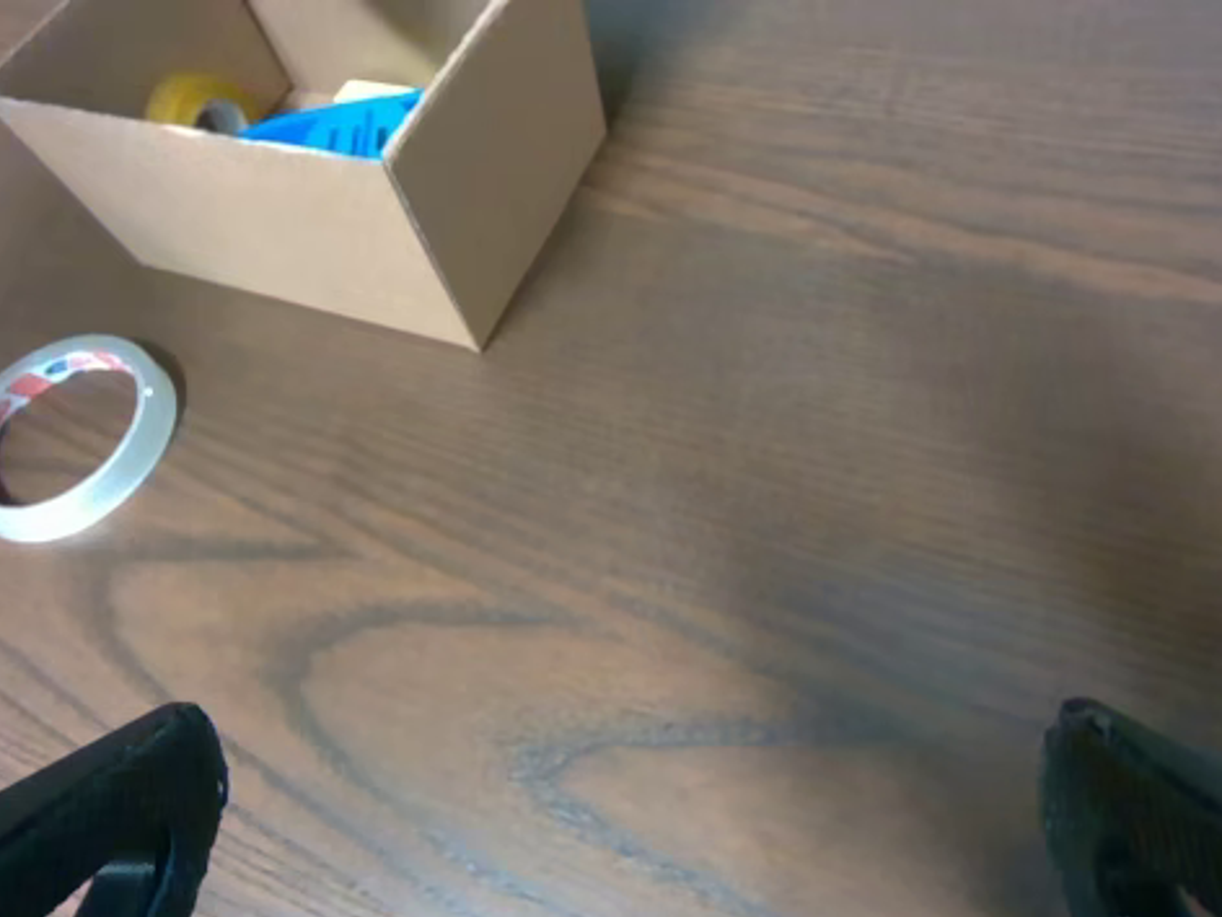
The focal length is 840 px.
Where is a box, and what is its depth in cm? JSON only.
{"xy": [392, 242], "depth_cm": 29.3}
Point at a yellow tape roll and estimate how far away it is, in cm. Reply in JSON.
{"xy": [203, 102], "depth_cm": 38.1}
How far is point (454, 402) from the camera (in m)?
0.331
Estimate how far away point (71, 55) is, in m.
0.337
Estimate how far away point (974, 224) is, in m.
0.335
